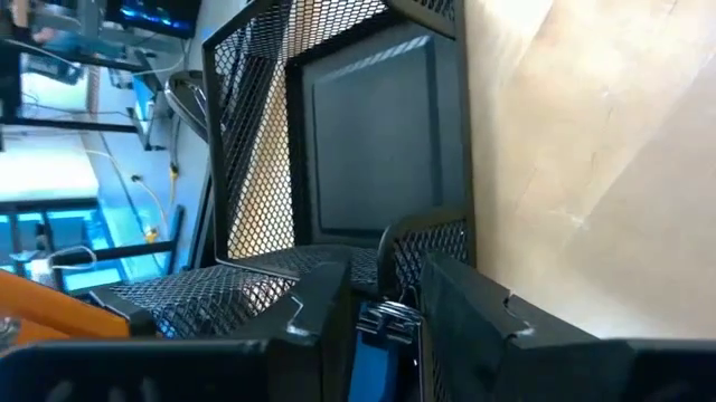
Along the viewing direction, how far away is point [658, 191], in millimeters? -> Looks like 90 mm.
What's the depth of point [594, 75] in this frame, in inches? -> About 3.8 in from the camera.
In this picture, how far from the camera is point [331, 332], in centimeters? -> Looks like 6.5 cm.
